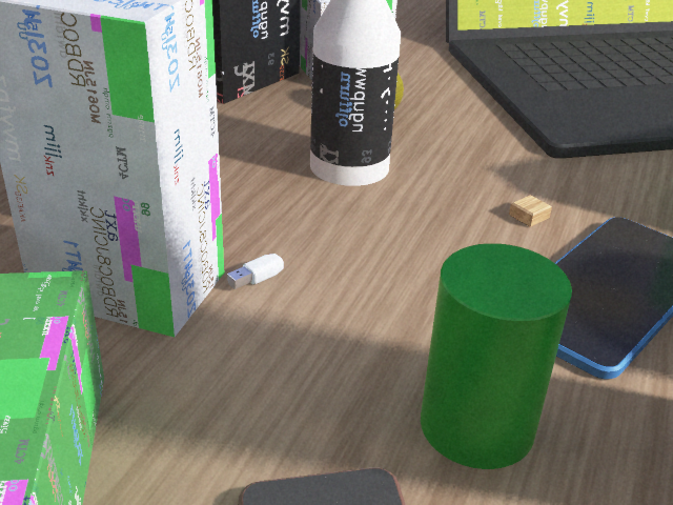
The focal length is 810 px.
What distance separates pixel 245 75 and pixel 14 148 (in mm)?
315

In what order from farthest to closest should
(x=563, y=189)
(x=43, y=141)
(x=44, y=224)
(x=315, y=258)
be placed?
(x=563, y=189) → (x=315, y=258) → (x=44, y=224) → (x=43, y=141)

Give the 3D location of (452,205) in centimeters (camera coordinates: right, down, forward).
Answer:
(7.9, -3.2, 55.3)

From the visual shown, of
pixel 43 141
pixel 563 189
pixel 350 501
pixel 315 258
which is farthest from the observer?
pixel 563 189

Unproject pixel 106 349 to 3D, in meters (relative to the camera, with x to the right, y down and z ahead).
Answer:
(-0.119, 0.050, 0.419)

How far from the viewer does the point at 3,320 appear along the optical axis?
13.07 inches

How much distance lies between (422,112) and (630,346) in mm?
314

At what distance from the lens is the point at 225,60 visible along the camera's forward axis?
0.655m

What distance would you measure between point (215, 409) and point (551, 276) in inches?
6.63

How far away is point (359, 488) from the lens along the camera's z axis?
341 millimetres

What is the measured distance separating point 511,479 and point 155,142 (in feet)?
0.716

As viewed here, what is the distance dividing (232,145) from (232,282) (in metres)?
0.182

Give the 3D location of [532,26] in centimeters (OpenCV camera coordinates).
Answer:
(19.5, -22.4, 80.6)

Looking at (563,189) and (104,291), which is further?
(563,189)

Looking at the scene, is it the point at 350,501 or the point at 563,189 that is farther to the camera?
the point at 563,189

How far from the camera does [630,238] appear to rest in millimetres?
513

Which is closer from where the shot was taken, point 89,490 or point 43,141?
point 89,490

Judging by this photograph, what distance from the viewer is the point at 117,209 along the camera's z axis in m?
0.392

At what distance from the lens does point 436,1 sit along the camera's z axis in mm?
931

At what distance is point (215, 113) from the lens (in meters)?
0.417

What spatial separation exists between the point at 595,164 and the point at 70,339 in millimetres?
428

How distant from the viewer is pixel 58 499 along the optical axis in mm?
295

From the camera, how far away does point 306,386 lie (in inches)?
15.83
